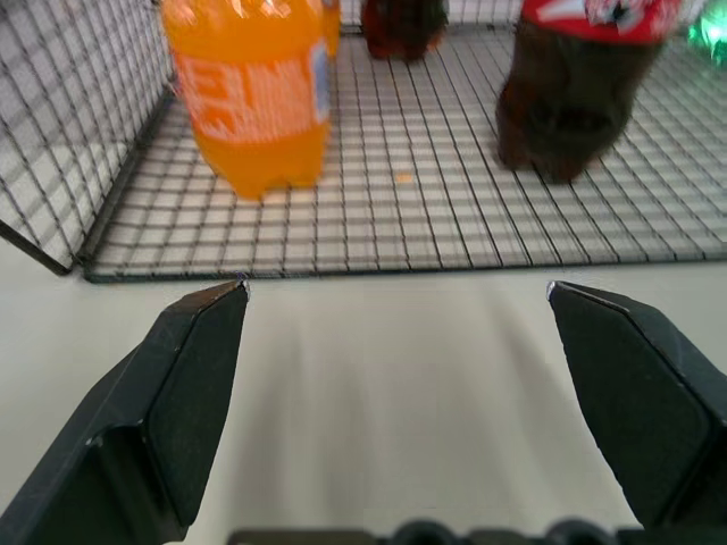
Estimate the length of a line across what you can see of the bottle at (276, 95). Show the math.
Real size: about 6.0 cm
Edge pixels: (184, 101), (327, 93)
Size in the image = sqrt((327 - 184)^2 + (101 - 93)^2) = 143 px
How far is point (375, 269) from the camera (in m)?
0.186
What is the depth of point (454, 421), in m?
0.141
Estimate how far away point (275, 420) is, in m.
0.142
